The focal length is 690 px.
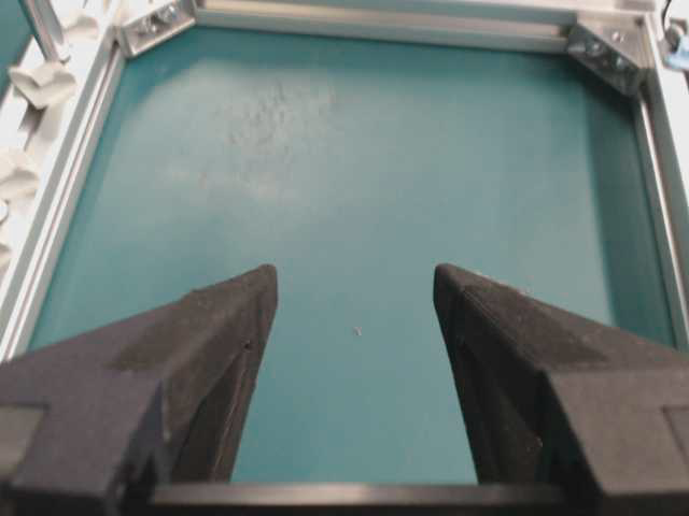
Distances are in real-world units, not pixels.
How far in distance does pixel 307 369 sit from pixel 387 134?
4.59 inches

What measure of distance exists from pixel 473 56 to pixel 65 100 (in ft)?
0.621

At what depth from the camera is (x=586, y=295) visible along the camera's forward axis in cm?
26.8

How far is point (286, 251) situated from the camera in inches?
10.73

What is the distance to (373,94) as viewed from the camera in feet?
1.045

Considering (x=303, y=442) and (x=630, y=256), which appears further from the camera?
(x=630, y=256)

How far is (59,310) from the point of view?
25.4 centimetres

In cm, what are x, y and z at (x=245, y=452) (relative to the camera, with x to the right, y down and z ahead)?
(-2.9, 6.7, 23.1)

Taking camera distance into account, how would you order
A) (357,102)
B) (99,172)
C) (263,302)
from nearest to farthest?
(263,302) < (99,172) < (357,102)

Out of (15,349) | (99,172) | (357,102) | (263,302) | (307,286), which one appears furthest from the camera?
(357,102)

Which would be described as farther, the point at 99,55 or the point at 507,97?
the point at 507,97

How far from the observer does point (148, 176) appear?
11.33 inches

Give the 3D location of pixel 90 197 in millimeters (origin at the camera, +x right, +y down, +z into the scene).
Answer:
(-99, -23, 281)

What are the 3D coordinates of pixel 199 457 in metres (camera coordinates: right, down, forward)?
(-0.024, 0.037, 0.126)

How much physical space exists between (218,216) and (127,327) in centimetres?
17.0

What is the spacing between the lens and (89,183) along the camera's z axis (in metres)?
0.284

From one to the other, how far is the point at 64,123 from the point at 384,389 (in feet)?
0.518

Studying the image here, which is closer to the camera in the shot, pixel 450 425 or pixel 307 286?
pixel 450 425

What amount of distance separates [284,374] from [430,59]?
0.175m

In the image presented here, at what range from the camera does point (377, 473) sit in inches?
9.03

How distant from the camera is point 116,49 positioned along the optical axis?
0.309m

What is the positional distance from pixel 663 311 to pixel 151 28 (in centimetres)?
25.3

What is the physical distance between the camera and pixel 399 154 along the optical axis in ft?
0.986
